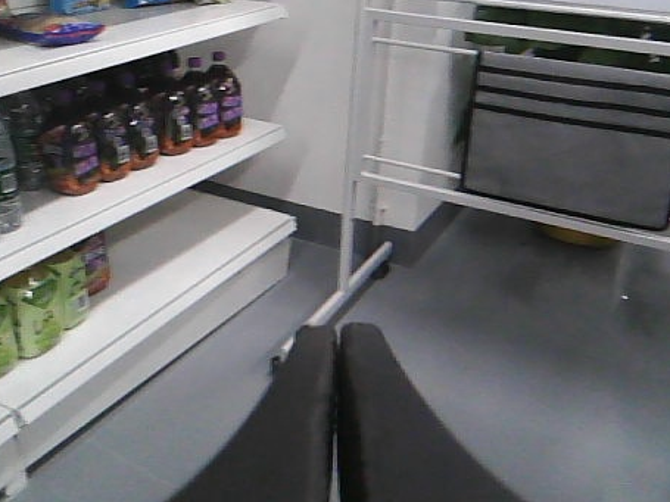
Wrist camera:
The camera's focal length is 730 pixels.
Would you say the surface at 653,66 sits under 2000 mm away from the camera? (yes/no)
yes

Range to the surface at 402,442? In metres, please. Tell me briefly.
From the viewpoint of this photo, the surface at 402,442 is 0.083 m away.

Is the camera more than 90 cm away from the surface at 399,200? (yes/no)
yes

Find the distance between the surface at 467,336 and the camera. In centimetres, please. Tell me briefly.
The surface at 467,336 has a depth from the camera of 181.8 cm.

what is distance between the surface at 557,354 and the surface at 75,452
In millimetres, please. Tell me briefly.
distance from the surface at 557,354 to the surface at 75,452 is roughly 1083 mm

